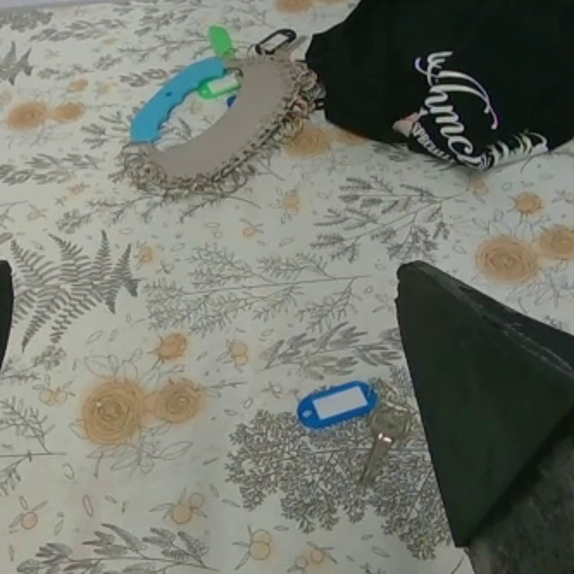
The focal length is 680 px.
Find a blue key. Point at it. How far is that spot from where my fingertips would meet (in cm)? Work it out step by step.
Where the fingertips would meet: pixel (203, 276), depth: about 14.9 cm
Blue key: pixel (336, 407), depth: about 40.2 cm
Ahead = object depth - fingertip depth = 40.2 - 14.9 = 25.3 cm
Right of the fingertips: about 7.9 cm
Down from the fingertips: about 11.0 cm
Distance = sqrt(ahead^2 + right^2 + down^2) = sqrt(25.3^2 + 7.9^2 + 11.0^2) = 28.7 cm
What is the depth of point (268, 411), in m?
0.411
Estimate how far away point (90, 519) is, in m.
0.383
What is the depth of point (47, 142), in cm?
60.1
